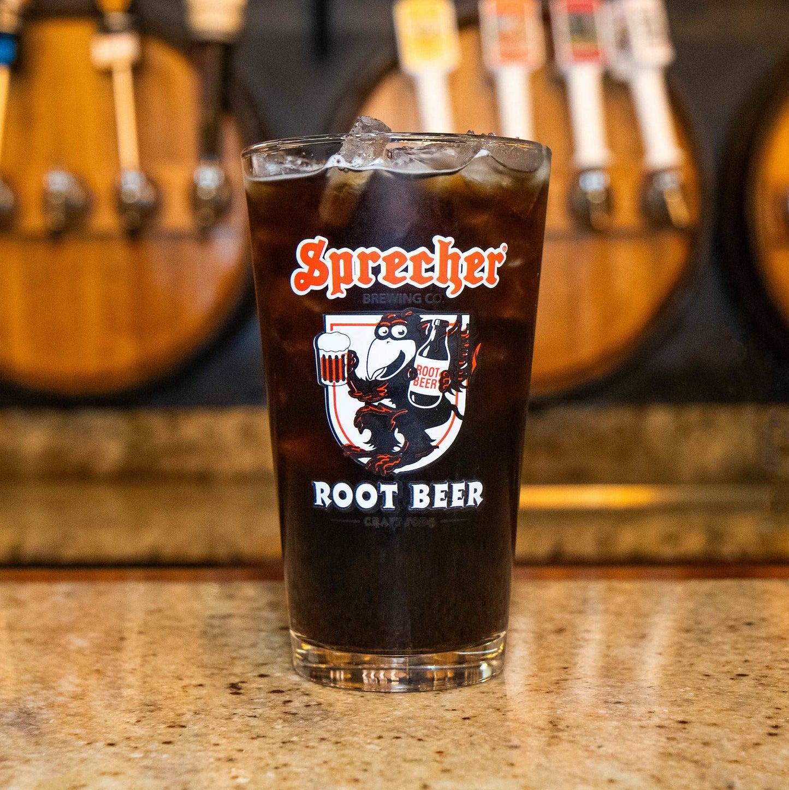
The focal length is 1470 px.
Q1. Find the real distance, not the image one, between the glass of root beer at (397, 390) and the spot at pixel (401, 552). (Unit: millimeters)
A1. About 46 mm

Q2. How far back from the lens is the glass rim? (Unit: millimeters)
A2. About 405 mm

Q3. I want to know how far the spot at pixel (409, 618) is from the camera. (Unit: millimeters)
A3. About 414 mm

